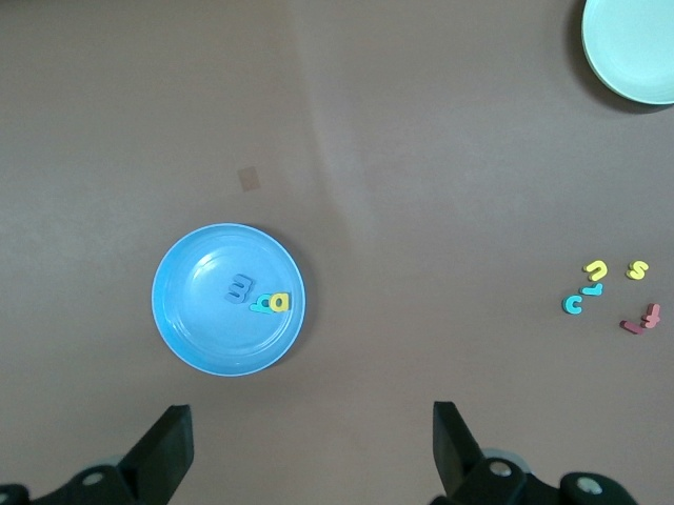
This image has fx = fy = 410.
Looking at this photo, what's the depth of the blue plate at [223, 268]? about 53.8 cm
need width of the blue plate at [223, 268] about 19.6 cm
